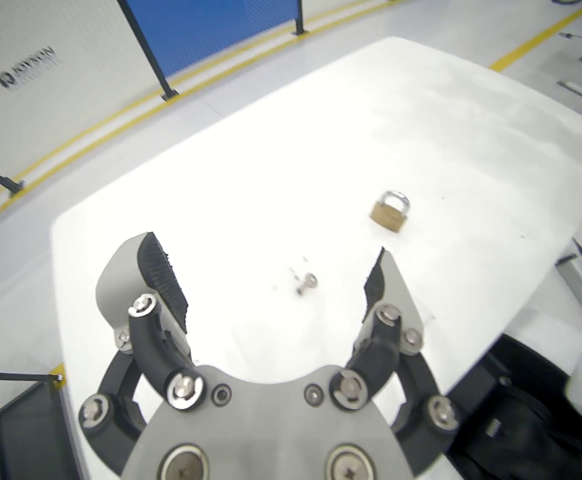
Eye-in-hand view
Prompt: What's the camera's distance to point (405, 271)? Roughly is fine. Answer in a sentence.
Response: From the lens, point (405, 271) is about 272 mm away.

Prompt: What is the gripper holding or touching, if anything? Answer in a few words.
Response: Nothing, it's empty

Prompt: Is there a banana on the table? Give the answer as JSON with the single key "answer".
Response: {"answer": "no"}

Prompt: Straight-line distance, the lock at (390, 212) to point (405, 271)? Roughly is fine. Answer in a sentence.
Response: distance from the lock at (390, 212) to point (405, 271) is roughly 78 mm

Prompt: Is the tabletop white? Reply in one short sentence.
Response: Yes, the tabletop is white.

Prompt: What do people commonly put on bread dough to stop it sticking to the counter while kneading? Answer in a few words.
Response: A dusting of flour

